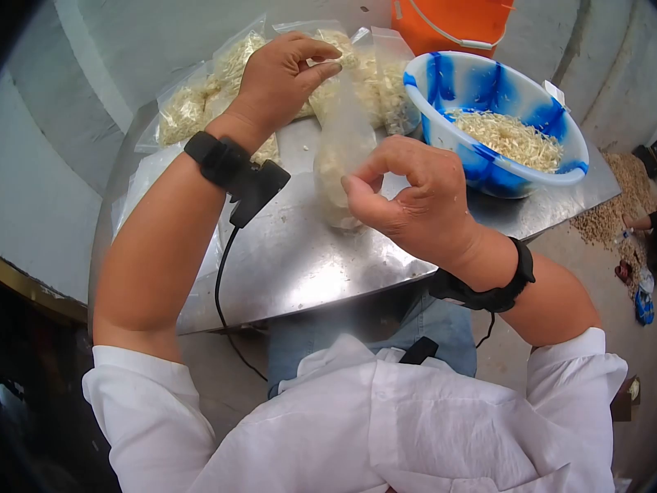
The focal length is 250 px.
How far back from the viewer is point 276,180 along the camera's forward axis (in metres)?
0.23

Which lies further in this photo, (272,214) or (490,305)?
(272,214)

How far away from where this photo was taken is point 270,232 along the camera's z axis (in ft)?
1.24

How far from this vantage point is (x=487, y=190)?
0.35 meters

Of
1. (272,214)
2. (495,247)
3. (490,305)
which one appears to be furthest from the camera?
(272,214)

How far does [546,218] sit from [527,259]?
0.31m

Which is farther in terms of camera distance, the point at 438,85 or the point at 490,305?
the point at 438,85

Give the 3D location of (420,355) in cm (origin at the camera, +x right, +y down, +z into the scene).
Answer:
(14.0, 17.1, 35.0)

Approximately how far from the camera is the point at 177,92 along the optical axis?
1.489 ft

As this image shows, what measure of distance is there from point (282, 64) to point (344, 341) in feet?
1.44

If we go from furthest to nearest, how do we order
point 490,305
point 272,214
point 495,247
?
point 272,214 > point 490,305 > point 495,247

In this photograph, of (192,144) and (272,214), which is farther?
(272,214)

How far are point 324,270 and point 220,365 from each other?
36.81 inches

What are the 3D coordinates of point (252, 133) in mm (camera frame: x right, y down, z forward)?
(-63, -91, 184)

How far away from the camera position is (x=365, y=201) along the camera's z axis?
16.3cm

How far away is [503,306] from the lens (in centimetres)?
17.8

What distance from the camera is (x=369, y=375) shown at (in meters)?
0.25

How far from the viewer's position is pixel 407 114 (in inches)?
15.53

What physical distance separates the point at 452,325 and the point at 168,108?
2.586 feet

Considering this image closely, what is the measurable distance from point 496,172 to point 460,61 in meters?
0.30

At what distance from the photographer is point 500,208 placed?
1.199 ft

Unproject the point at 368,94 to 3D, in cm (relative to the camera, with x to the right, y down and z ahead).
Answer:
(7.1, -28.9, 41.2)

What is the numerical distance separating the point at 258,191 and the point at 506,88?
0.58m
